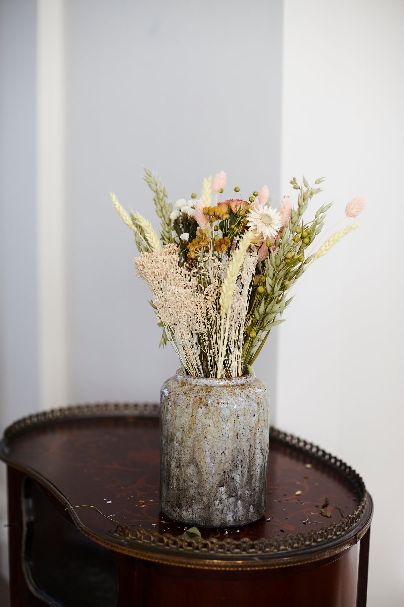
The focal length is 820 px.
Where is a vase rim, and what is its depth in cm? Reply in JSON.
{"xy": [215, 380], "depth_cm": 102.0}
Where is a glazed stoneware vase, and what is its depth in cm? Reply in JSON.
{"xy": [213, 450], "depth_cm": 100.1}
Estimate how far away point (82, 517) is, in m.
1.046
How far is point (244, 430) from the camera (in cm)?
100.6
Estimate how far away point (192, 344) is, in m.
1.050
